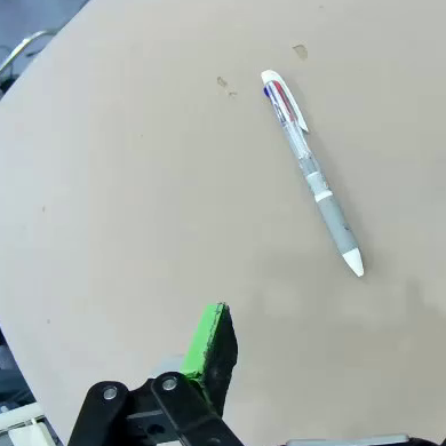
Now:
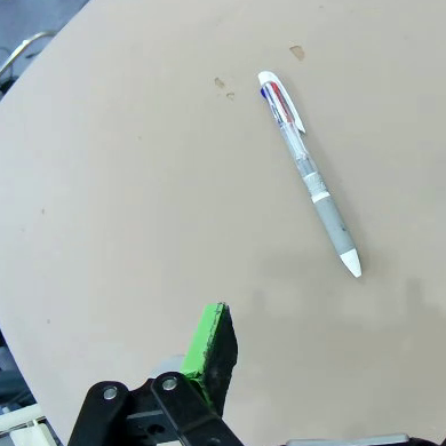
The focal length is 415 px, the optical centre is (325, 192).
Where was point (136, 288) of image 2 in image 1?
[137, 287]
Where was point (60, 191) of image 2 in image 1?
[60, 189]
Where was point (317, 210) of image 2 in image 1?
[320, 210]
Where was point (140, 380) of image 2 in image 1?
[140, 380]
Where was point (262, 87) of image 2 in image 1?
[265, 86]
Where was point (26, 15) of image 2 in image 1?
[27, 14]
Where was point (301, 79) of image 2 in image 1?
[303, 78]
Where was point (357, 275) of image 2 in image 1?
[359, 274]
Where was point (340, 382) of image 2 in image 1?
[341, 382]
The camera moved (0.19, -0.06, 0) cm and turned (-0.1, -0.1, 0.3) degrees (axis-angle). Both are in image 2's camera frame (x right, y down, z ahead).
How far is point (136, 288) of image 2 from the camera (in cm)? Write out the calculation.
Same point in image 1: (137, 287)
Lens distortion: too large to triangulate
Depth ≈ 26.9 cm
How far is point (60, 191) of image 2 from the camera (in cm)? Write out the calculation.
Same point in image 1: (60, 189)
Lens distortion: too large to triangulate
Depth ≈ 29.0 cm
